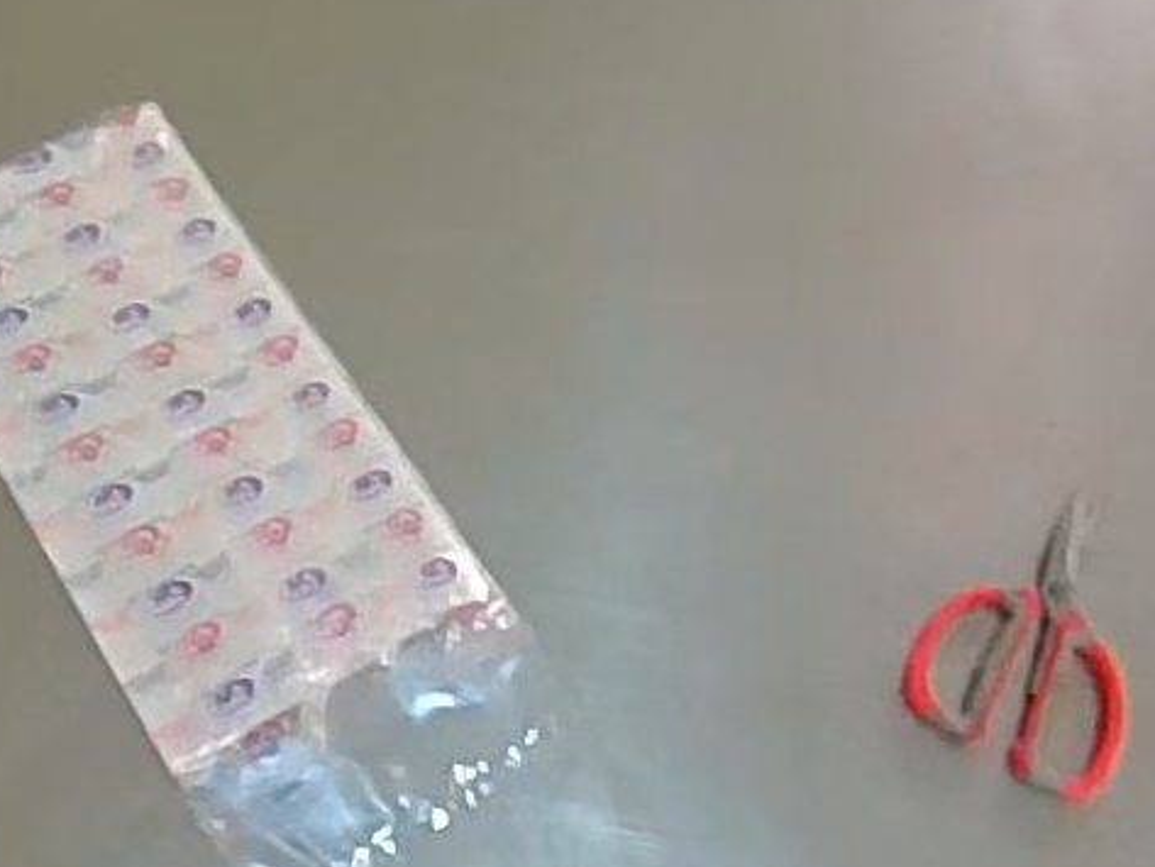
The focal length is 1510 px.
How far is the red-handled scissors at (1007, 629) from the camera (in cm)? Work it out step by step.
Opposite edges: (1072, 496), (1072, 805)
Real size across the view ≈ 13.5 cm
Size in the image = 805 − 496 = 309 px
Depth = focal length × real size ÷ size in the image = 1510 × 13.5 ÷ 309 = 66.0 cm
